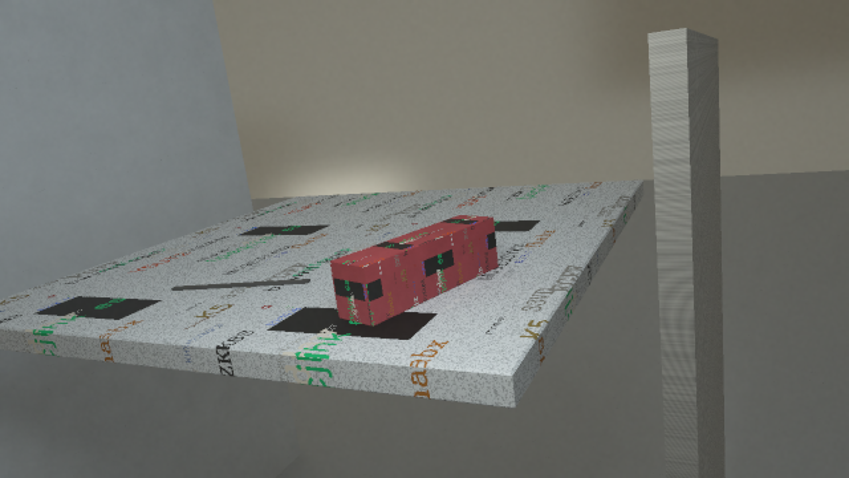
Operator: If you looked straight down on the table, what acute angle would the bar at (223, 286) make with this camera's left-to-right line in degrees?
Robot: 13
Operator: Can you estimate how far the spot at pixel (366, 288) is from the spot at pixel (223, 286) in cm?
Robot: 28.2
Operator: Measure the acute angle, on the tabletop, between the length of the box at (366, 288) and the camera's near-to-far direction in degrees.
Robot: 45
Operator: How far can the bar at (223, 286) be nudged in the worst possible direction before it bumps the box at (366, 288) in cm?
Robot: 13.3
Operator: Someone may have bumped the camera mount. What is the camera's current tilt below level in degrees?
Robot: 14
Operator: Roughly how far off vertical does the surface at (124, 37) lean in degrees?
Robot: 0
